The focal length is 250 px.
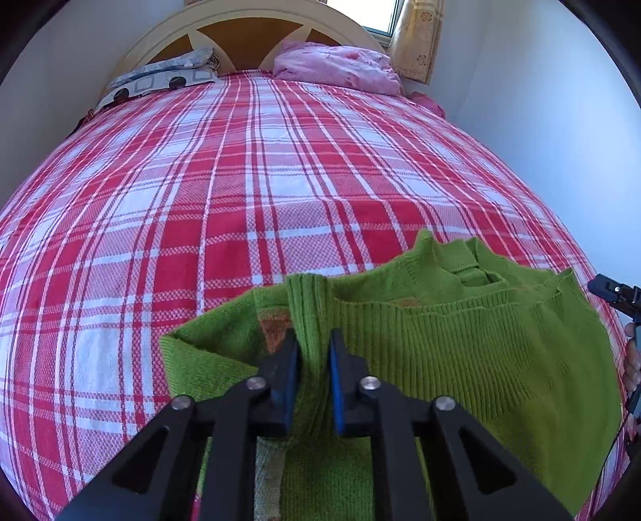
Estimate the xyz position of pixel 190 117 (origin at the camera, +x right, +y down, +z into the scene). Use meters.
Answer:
(-0.256, -0.327, 0.391)

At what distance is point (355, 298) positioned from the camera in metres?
0.144

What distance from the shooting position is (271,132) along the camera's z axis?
0.338 metres

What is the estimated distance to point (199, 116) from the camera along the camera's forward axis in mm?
395

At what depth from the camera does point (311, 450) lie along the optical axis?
0.306ft

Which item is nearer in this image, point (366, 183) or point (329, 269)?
point (329, 269)

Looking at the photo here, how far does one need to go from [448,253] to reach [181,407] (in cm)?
21.0

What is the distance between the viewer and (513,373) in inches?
4.57

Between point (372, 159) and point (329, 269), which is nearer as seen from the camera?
point (329, 269)

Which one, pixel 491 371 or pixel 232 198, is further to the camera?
pixel 232 198

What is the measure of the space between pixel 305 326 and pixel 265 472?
0.245 ft

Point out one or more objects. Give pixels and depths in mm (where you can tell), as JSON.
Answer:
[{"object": "red-and-white plaid bedspread", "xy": [240, 180], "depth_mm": 232}, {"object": "headboard", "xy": [240, 28]}]

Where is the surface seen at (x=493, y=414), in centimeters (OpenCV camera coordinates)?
(11.4, 8.9, 10.4)

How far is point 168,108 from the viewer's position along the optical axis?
0.454m

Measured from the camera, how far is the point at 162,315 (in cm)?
12.8

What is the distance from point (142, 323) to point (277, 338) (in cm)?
8.7

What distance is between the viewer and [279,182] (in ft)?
0.791

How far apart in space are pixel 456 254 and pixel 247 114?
18.05 inches
